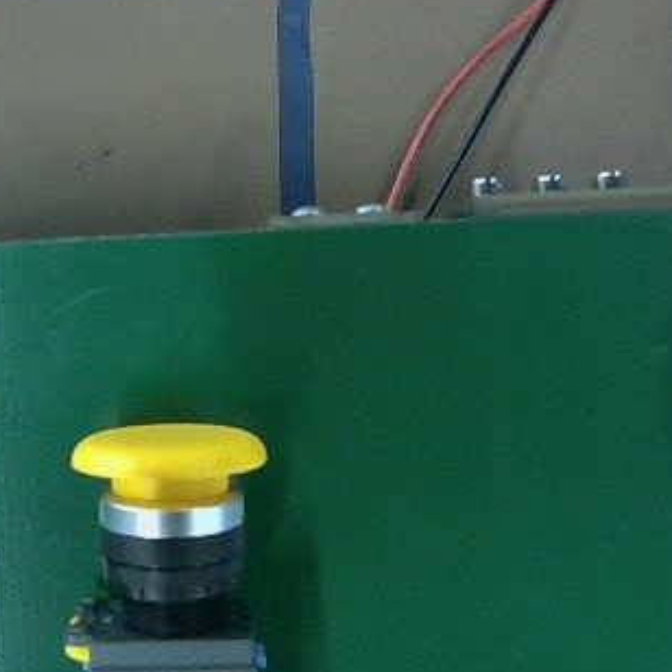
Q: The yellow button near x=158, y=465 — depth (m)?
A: 0.212 metres.
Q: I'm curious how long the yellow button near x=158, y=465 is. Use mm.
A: 41 millimetres.
